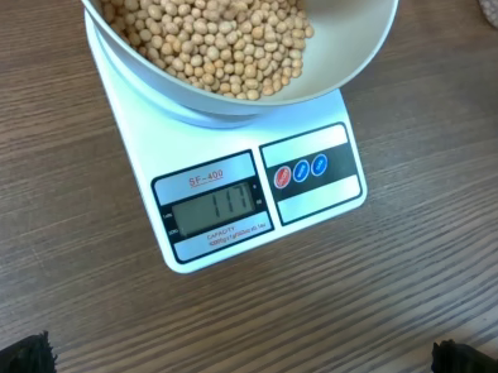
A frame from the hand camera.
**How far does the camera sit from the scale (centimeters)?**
26.4 cm.

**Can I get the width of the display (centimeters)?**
2.1 cm.

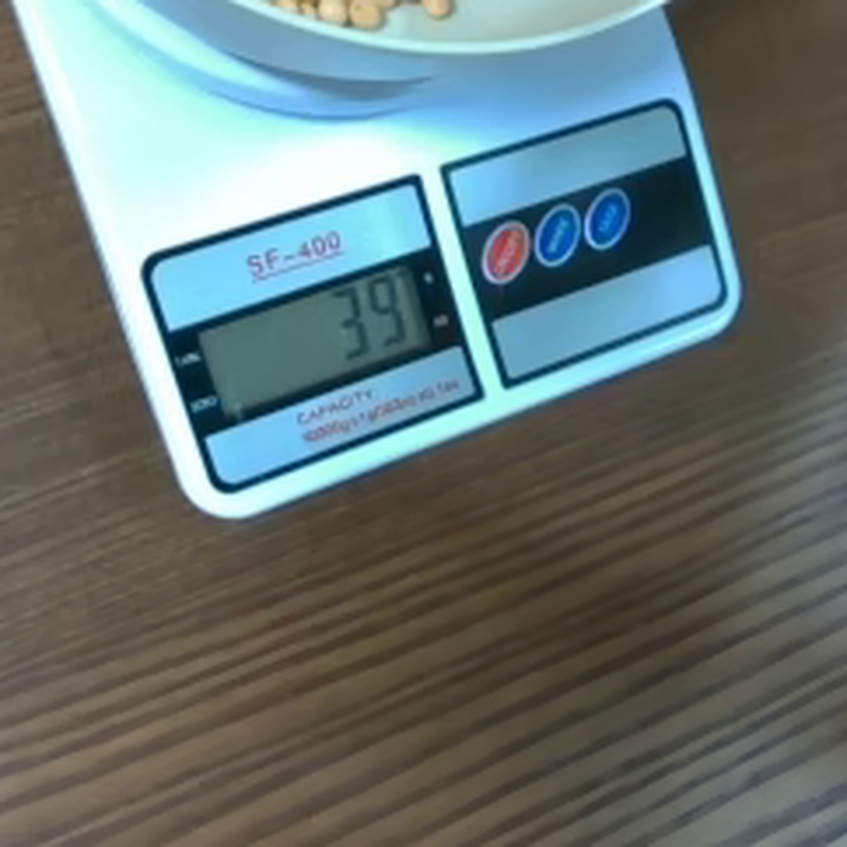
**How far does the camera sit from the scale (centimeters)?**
26.5 cm.

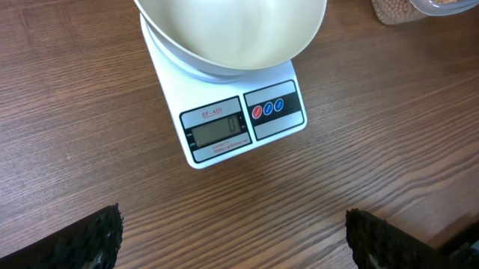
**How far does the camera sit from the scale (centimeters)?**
26.5 cm.

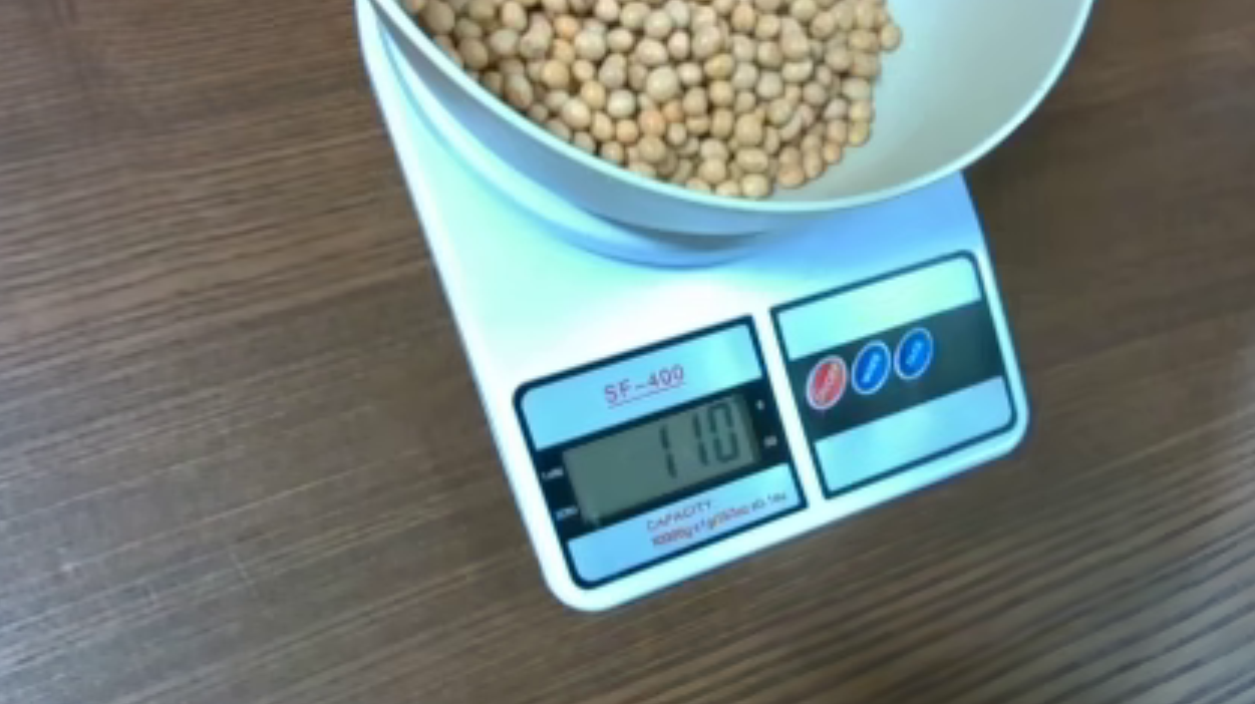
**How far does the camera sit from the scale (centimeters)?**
26.5 cm.

